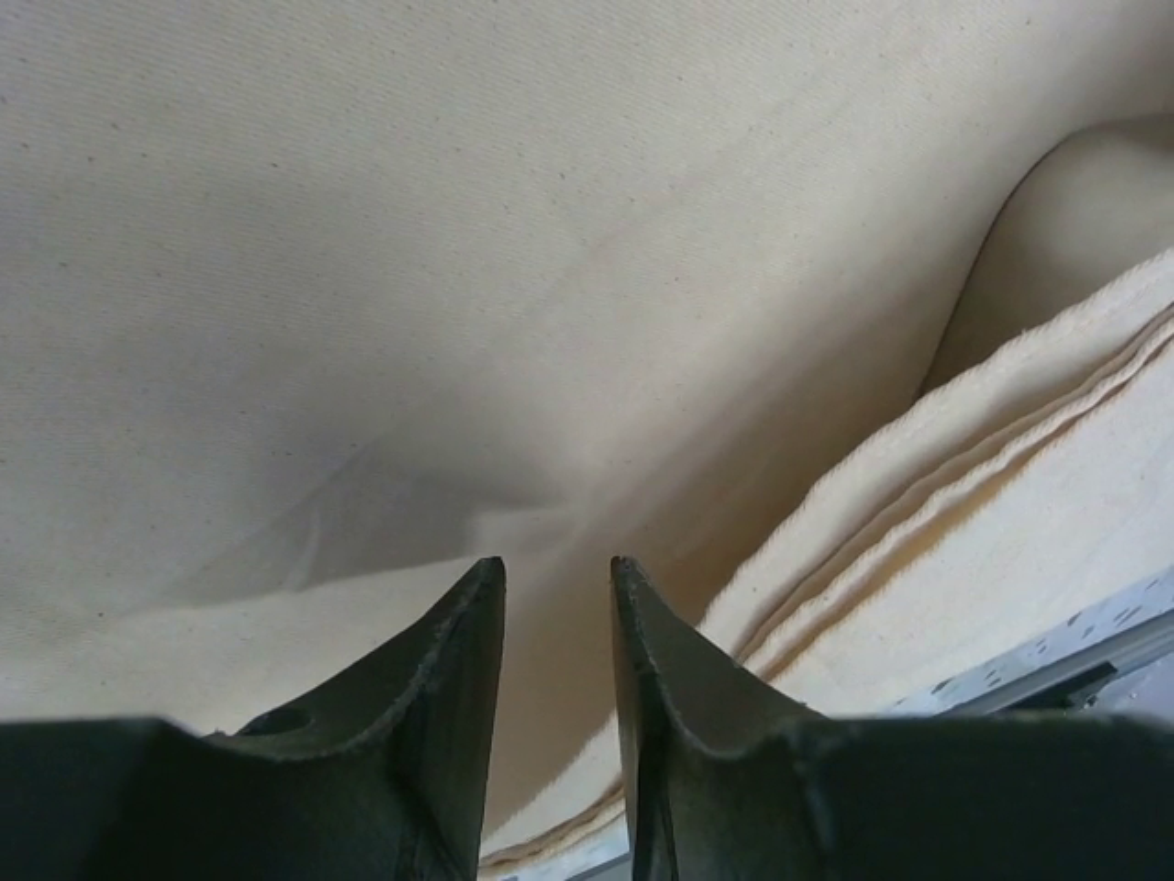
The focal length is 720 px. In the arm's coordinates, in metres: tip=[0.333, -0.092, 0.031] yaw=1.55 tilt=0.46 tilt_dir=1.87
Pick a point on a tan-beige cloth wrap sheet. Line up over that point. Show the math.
Tan-beige cloth wrap sheet: at (393, 292)
Where the gripper would land: (525, 506)
Gap right in the image ≈ -0.020 m
Gap up in the image ≈ 0.059 m
Image right, in the arm's axes = (cos(yaw), sin(yaw)) = (cos(1.55), sin(1.55)) = (0.021, 1.000)
Image up, in the arm's axes = (-sin(yaw), cos(yaw)) = (-1.000, 0.021)
Move = gap right * image right + gap up * image up = -0.020 * (0.021, 1.000) + 0.059 * (-1.000, 0.021) = (-0.059, -0.019) m
New position = tip + move = (0.333, -0.092) + (-0.059, -0.019) = (0.274, -0.111) m
Distance to move = sqrt((-0.059)^2 + (-0.019)^2) = 0.062 m
Lined up before the move (within 0.02 m)? 0.062 >= 0.02, so no
